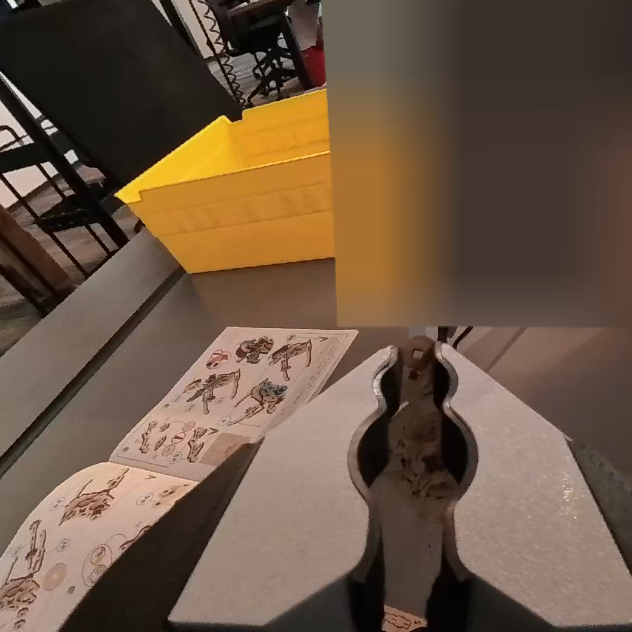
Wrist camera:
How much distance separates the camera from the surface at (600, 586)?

2.2 inches.

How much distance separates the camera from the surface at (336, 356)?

14.9 inches.

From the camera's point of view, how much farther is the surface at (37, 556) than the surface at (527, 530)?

9.7 inches.

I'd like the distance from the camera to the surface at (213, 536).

3.0 inches.

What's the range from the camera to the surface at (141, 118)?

42.6 inches.

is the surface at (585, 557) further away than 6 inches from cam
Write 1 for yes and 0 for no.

0

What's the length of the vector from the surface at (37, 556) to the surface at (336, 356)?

8.7 inches.

